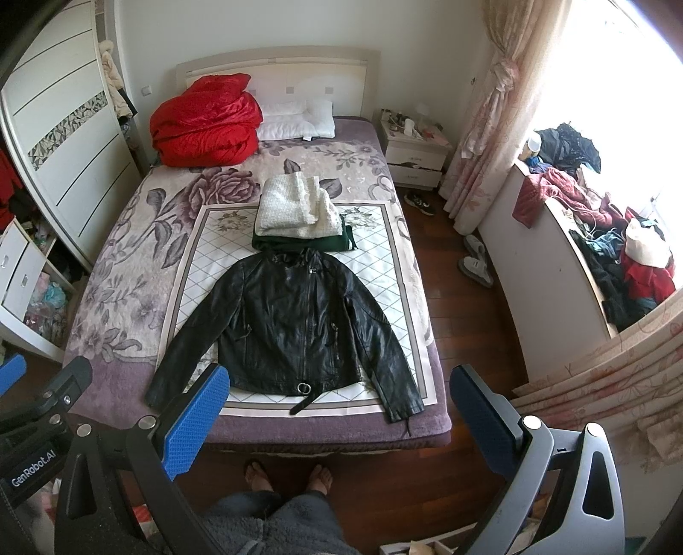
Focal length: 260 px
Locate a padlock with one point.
no padlock visible

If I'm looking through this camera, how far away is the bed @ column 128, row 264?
around 0.825 m

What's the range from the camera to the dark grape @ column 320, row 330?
no dark grape visible

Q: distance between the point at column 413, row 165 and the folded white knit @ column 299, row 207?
around 1.200 m

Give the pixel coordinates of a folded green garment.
column 337, row 244

